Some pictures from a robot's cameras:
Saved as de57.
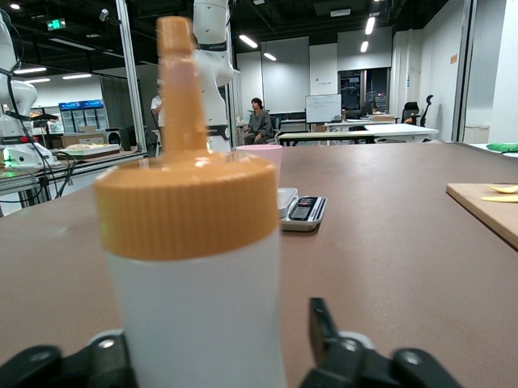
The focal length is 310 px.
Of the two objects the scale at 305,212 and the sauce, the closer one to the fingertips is the sauce.
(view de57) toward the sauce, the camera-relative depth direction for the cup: closer
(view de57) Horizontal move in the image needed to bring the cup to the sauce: left.
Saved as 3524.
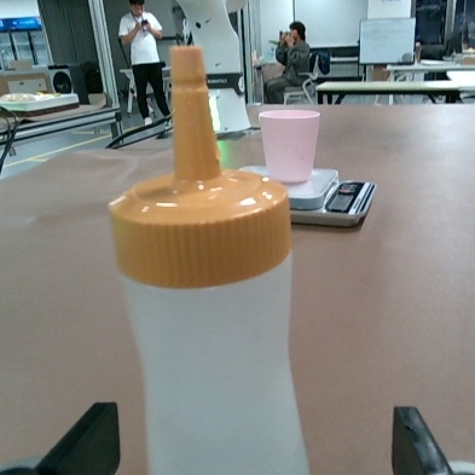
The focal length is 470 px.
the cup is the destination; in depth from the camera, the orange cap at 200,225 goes farther
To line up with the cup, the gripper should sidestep right.
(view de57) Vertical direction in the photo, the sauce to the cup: up.
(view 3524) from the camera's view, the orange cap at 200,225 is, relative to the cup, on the left.
